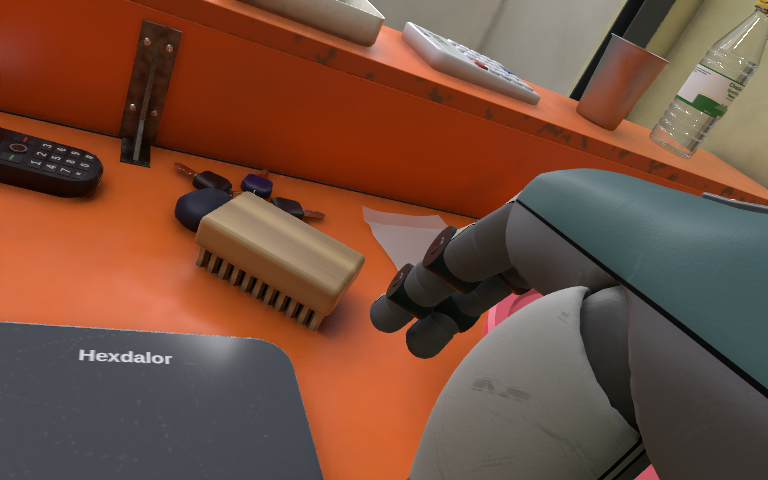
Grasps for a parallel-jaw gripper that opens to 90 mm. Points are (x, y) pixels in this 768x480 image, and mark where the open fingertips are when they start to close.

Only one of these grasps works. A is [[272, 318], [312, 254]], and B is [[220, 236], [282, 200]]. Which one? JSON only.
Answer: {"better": "A", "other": "finger_hits_object"}

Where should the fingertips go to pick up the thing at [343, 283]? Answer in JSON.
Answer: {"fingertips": [[243, 297], [353, 283]]}

